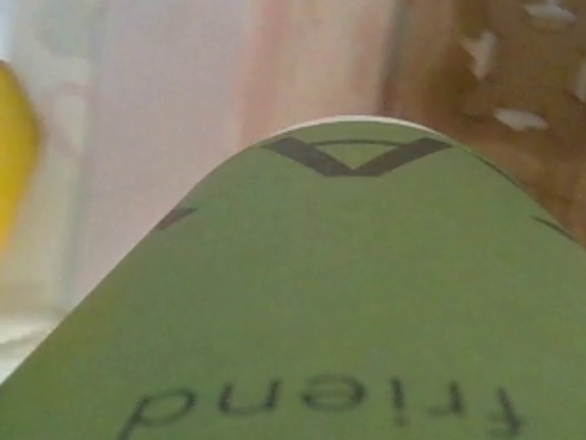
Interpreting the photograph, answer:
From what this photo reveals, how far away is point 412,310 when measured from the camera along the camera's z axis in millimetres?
73

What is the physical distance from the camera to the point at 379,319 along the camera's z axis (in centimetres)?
7.1

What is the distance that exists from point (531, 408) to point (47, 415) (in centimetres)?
4.2

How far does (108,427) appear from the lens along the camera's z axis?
61mm

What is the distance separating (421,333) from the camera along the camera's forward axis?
6.9 centimetres

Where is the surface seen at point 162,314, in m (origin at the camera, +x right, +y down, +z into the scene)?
(-0.014, 0.010, 0.079)

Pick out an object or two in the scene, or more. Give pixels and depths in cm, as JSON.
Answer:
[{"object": "takeout coffee", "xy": [373, 350], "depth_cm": 6.6}]

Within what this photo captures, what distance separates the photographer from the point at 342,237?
88mm

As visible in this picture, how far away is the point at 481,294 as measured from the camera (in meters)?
0.077

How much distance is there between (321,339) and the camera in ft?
0.223

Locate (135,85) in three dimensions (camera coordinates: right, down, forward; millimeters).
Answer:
(-78, -66, 389)

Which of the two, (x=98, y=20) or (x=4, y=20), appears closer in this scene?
(x=98, y=20)

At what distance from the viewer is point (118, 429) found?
0.061 metres

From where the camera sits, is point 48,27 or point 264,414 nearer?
point 264,414

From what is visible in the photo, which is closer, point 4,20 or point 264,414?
point 264,414

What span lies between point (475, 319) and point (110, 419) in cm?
3.5

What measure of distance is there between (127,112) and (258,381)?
344mm
